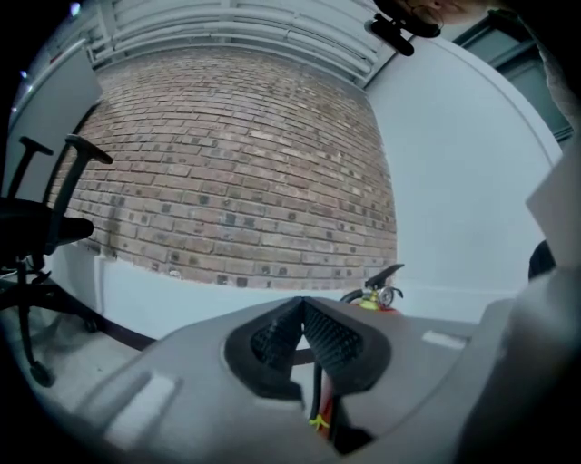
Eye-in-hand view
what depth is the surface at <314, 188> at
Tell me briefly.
640 millimeters.
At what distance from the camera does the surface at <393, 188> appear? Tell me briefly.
Approximately 870 millimeters.
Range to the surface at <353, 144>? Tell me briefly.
Estimated at 804 millimeters.
